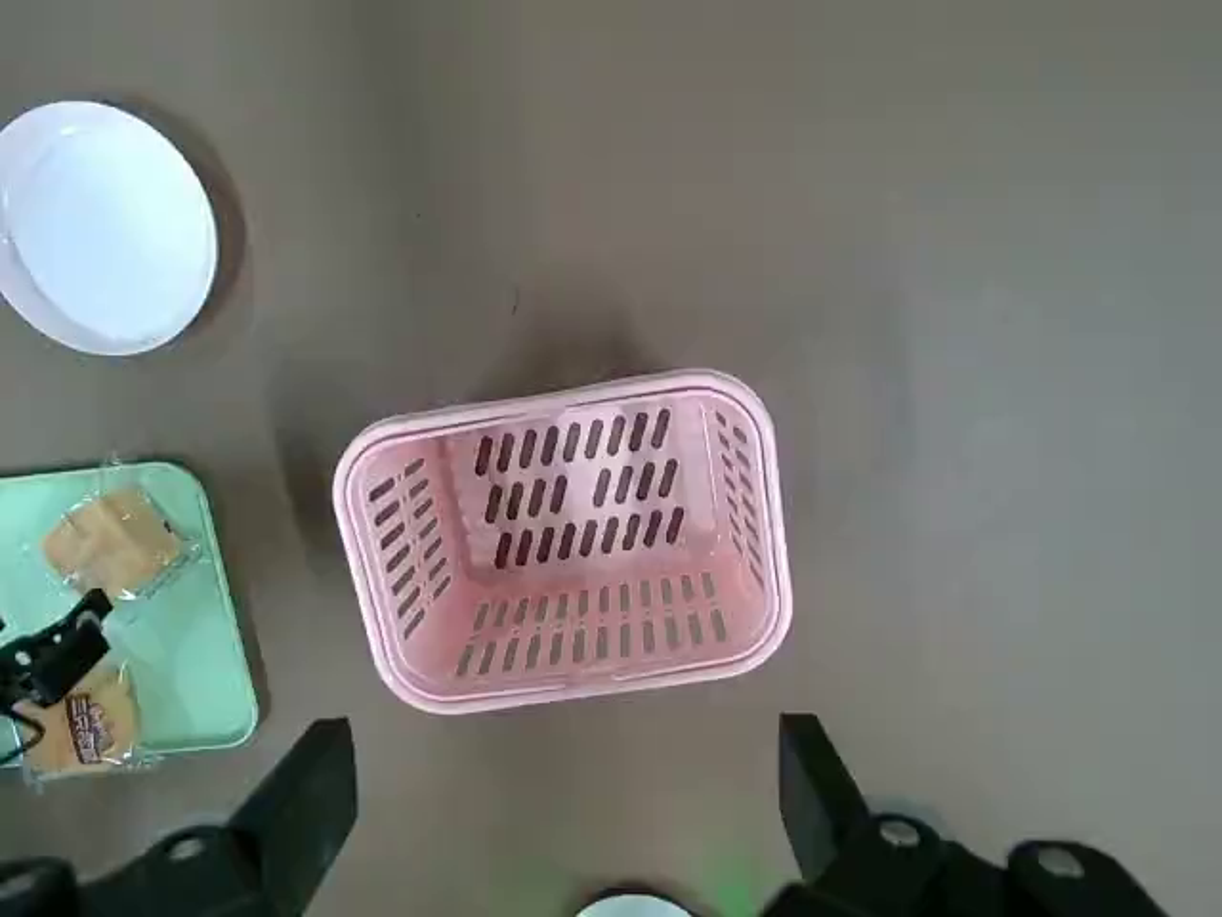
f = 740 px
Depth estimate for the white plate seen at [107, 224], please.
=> 57.2 cm
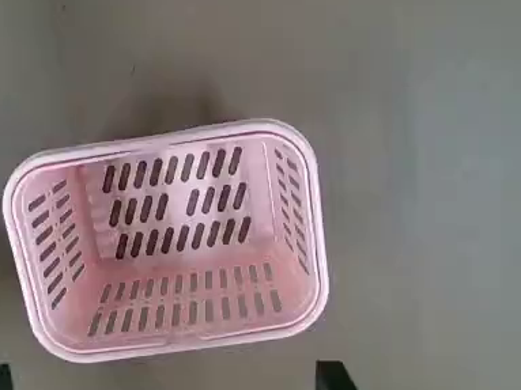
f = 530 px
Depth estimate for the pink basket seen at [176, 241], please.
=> 62.4 cm
